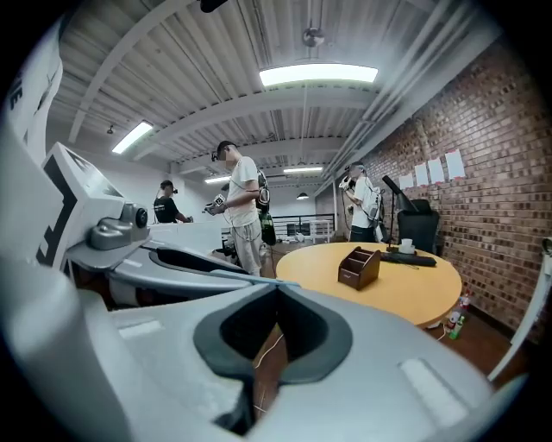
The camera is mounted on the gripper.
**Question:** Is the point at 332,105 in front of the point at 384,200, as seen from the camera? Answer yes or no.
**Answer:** Yes.

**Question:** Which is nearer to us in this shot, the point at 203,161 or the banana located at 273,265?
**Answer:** Not in this picture.

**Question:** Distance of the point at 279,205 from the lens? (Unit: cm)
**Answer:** 505cm.

